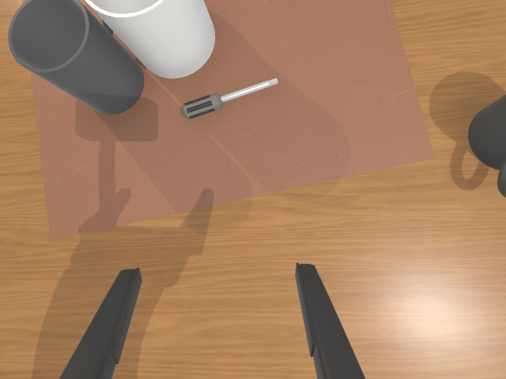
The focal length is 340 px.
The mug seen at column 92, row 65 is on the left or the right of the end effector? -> Should be left.
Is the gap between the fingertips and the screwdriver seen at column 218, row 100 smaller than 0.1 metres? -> No
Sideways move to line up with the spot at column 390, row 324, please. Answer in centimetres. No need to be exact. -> Close to 15 centimetres to the right.
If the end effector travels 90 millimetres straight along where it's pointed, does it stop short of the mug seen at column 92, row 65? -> Yes
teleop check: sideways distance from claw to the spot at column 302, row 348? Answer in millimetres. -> Roughly 67 millimetres to the right.
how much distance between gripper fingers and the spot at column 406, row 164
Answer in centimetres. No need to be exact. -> About 26 centimetres.
